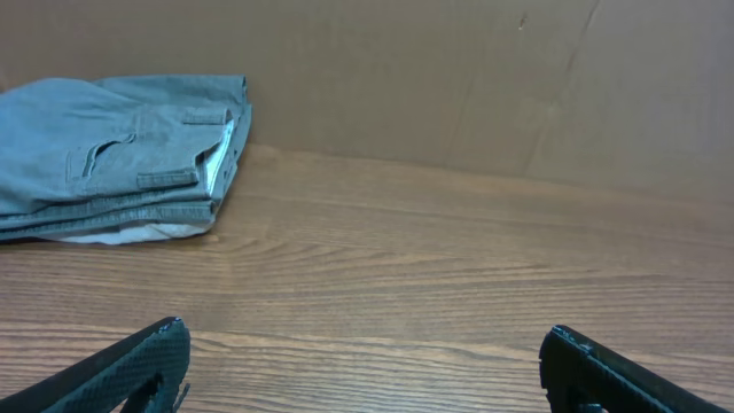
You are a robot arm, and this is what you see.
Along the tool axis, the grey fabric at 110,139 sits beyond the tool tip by thirty centimetres.
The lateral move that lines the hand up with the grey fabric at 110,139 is twenty-seven centimetres left.
